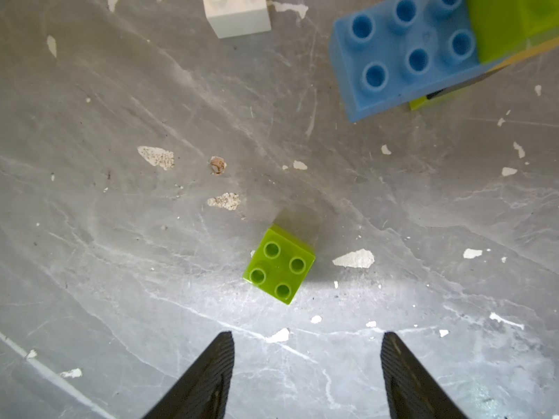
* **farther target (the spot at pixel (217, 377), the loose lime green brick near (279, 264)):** The loose lime green brick near (279, 264).
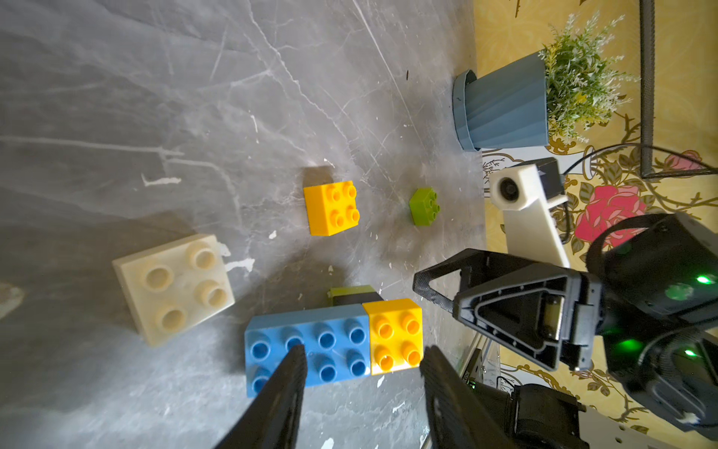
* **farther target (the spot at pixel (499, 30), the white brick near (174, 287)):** The spot at pixel (499, 30).
